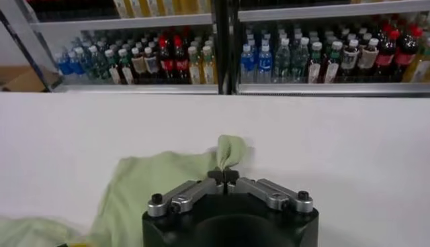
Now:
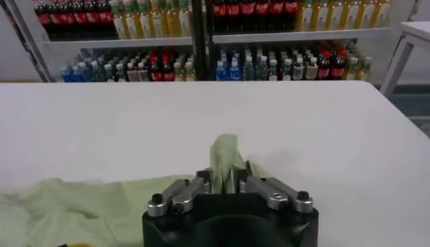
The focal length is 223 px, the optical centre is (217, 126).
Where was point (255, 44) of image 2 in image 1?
[291, 22]
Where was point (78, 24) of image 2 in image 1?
[69, 0]
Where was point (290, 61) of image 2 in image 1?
[340, 44]
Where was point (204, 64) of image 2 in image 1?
[226, 48]
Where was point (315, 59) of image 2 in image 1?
[375, 41]
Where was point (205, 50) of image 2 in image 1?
[228, 30]
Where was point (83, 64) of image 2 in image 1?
[80, 50]
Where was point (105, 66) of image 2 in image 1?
[106, 53]
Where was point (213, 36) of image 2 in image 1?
[239, 12]
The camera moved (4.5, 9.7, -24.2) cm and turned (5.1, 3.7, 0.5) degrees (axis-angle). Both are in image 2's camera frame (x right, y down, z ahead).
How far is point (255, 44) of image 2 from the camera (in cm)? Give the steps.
In image 1: (291, 22)
Lens distortion: small
Without the rotation = (291, 22) rotated by (-5.1, -3.7, -0.5) degrees = (272, 46)
Shift in x = 272 - 255 = 17 px
Pixels from centre = 272 - 217 = 55 px
Depth = (focal length · move right - pixels from centre · move ahead) / shift = (223 · 4.5 - 55 · (-24.2)) / 17 = (1003.5 - (-1331)) / 17 = 2334.5 / 17 = 137.3 cm
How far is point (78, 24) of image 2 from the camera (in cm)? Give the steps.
In image 1: (69, 0)
Lens distortion: small
Without the rotation = (69, 0) rotated by (-5.1, -3.7, -0.5) degrees = (54, 21)
Shift in x = 54 - 78 = -24 px
Pixels from centre = 54 - 217 = -163 px
Depth = (focal length · move right - pixels from centre · move ahead) / shift = (223 · 4.5 - (-163) · (-24.2)) / (-24) = (1003.5 - 3944.6) / (-24) = -2941.1 / (-24) = 122.5 cm
